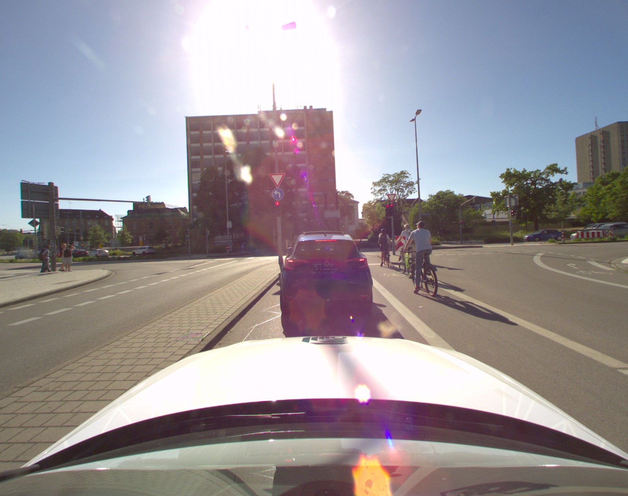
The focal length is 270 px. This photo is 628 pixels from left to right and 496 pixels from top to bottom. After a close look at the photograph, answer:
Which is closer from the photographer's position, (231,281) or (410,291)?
(410,291)

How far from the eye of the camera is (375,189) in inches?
2677

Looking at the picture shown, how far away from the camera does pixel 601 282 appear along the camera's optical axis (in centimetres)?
759

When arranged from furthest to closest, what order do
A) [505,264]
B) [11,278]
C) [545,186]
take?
1. [545,186]
2. [11,278]
3. [505,264]

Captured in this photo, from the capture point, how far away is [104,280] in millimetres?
12696

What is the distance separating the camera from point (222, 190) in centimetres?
5013

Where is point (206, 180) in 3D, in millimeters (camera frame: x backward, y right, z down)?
(-50269, -19766, -12231)

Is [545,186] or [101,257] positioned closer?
[101,257]

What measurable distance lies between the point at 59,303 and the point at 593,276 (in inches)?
620

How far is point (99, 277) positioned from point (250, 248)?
39.3 m

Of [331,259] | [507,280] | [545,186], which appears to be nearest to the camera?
[331,259]

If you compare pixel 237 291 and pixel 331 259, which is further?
pixel 237 291

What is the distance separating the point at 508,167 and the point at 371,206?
122ft

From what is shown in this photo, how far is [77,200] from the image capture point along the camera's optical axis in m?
21.0

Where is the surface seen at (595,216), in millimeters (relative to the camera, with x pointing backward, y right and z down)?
(-44334, 46933, -5247)

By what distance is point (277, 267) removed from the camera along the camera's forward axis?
12.2 metres

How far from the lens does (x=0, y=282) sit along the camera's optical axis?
14178 millimetres

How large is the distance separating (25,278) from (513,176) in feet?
189

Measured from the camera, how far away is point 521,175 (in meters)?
43.2

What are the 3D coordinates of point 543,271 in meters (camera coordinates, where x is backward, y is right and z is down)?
(-9.74, 8.29, 0.82)

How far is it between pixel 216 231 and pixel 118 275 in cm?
3374

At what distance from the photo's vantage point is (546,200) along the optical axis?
1579 inches

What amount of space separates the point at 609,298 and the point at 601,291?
791mm
